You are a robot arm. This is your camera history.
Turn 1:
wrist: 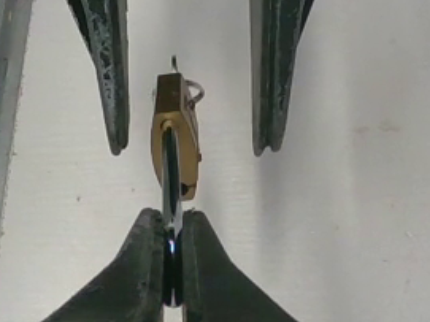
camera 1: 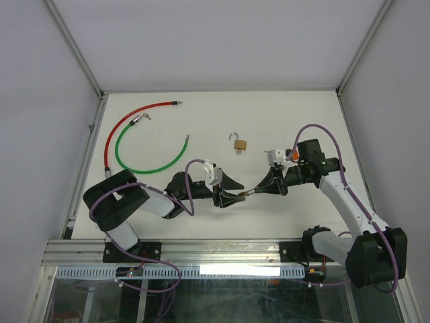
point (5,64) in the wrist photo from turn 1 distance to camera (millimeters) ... 359
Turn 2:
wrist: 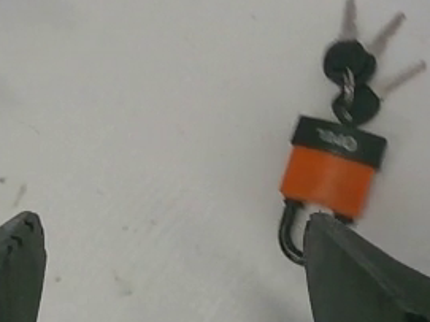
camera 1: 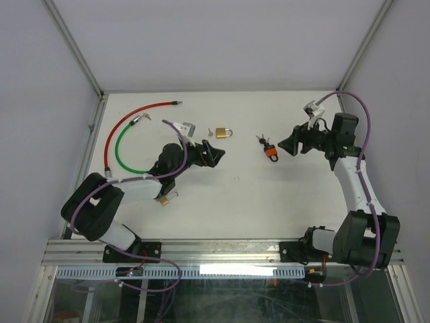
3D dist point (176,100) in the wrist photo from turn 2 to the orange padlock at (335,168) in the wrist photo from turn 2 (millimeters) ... 104
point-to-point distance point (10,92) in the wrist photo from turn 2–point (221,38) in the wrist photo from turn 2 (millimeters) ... 138
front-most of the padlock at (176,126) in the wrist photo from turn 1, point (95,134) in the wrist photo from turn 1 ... padlock at (176,126) in the wrist photo from turn 1
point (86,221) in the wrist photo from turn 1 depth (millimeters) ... 317
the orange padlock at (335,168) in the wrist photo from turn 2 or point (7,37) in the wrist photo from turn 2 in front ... orange padlock at (335,168) in the wrist photo from turn 2
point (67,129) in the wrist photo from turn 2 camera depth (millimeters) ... 368
